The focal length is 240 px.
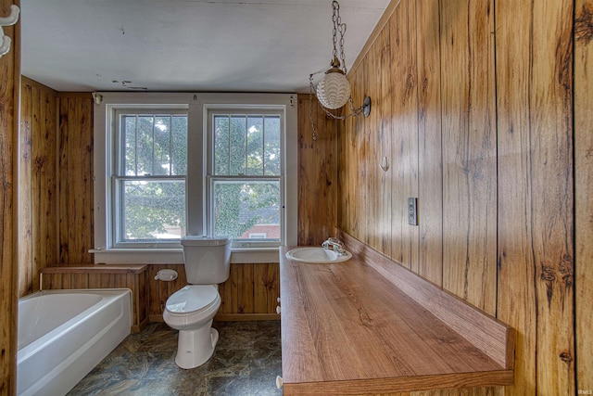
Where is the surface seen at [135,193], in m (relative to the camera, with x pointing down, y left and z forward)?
(-0.05, 1.70, 2.55)

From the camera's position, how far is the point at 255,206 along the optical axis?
101 inches

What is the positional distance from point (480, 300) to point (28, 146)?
11.2 feet

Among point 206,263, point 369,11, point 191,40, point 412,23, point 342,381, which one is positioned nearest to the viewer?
point 342,381

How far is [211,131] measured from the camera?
100 inches

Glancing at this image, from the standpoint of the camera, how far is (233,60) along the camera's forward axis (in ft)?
6.21

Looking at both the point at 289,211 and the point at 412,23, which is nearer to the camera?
the point at 412,23

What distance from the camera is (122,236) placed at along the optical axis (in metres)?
2.54

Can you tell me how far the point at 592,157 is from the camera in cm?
49

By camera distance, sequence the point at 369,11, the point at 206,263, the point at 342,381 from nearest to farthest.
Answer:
the point at 342,381 < the point at 369,11 < the point at 206,263

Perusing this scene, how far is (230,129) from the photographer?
2.55 m

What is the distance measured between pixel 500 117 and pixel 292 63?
64.1 inches

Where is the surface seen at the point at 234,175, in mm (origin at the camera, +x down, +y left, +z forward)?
(-235, 650, 2543)

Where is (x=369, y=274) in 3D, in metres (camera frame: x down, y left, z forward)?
(0.44, -0.41, 1.37)

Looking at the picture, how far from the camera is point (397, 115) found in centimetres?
125

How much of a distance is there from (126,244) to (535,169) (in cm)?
309

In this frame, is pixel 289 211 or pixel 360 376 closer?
pixel 360 376

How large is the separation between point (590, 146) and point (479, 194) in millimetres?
283

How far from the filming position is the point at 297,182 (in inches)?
98.6

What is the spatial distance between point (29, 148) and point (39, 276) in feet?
3.92

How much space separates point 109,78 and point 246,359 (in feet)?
8.81

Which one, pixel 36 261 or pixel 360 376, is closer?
pixel 360 376

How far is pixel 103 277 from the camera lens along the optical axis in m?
2.29
